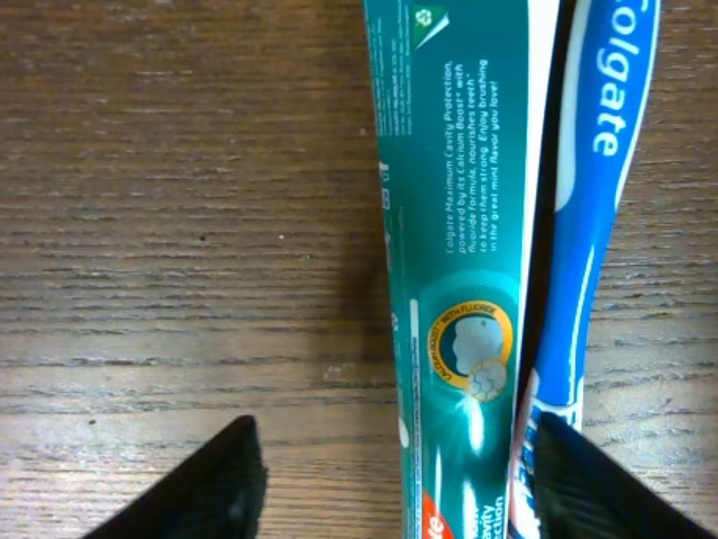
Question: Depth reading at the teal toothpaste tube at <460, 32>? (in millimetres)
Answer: Looks like 75 mm.

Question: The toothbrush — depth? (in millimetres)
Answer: Maybe 80 mm.

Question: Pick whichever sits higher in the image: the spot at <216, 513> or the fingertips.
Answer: The fingertips are higher in the image.

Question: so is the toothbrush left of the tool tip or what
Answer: No

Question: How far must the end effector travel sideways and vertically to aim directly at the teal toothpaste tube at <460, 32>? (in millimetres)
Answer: Needs 10 mm to the right and 70 mm up to point at the teal toothpaste tube at <460, 32>.

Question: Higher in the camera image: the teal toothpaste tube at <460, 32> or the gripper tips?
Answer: The teal toothpaste tube at <460, 32> is higher in the camera image.

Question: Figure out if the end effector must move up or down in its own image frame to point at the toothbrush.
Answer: Go up.

